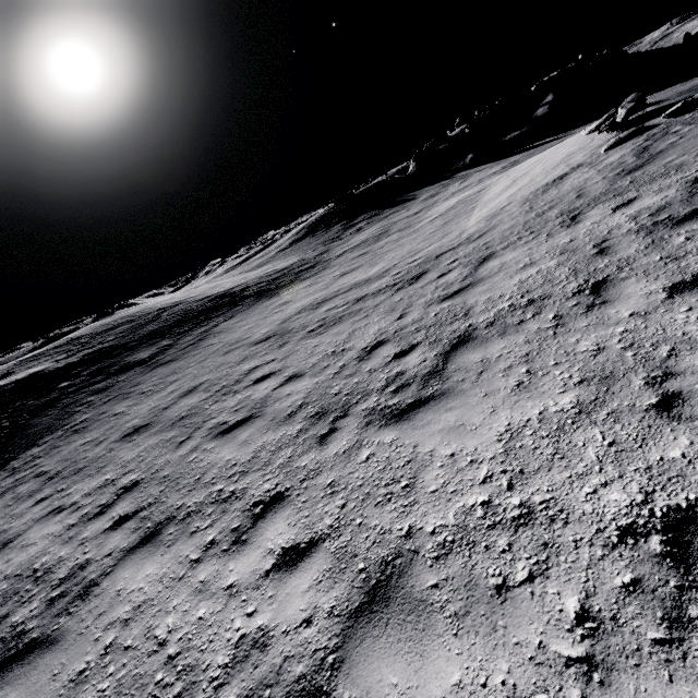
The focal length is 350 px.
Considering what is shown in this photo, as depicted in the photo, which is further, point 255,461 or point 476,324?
point 476,324

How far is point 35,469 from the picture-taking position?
34.1ft

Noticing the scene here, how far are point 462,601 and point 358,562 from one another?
1045mm

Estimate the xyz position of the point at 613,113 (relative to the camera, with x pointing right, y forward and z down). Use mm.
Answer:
(10017, 13219, -8902)

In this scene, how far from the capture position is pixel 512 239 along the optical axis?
946 centimetres

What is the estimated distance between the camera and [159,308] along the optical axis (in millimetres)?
26453

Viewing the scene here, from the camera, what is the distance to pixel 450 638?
7.98 feet

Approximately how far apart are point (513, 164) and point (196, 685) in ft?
88.2

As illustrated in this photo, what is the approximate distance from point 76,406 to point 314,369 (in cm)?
1211

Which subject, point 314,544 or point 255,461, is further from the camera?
point 255,461

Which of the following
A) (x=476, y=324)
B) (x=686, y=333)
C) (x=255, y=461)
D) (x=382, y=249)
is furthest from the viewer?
(x=382, y=249)

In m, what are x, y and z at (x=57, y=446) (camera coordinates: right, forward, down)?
(-9.50, 11.36, 3.18)

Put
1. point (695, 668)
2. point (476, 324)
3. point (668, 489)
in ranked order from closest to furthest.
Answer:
1. point (695, 668)
2. point (668, 489)
3. point (476, 324)

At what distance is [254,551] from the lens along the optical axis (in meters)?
4.05

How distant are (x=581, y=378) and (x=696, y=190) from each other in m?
5.49

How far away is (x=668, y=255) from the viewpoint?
5.18m

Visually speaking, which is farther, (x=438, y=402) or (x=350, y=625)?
(x=438, y=402)

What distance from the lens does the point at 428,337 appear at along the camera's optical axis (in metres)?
6.88

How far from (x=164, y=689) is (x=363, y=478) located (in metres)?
2.61

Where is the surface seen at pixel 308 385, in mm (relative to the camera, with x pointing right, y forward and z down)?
(-882, 7523, 788)

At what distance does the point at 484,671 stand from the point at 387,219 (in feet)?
86.6

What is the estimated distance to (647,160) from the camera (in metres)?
8.71

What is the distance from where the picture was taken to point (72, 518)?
6875 mm
